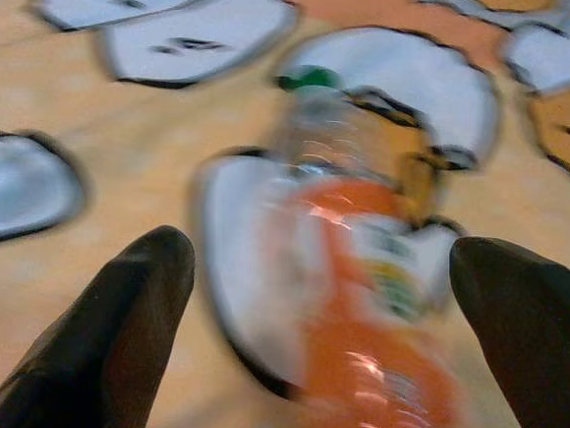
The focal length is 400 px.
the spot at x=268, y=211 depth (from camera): 184 mm
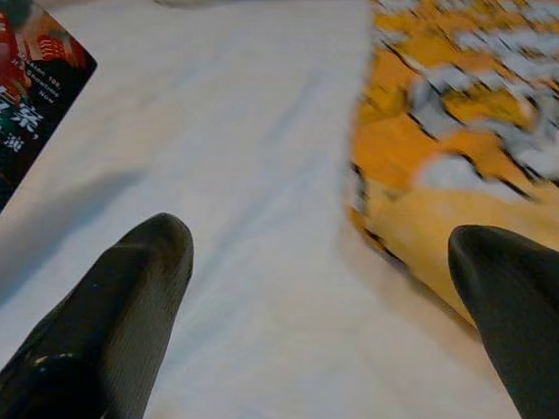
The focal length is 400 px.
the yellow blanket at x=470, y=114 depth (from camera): 408 mm
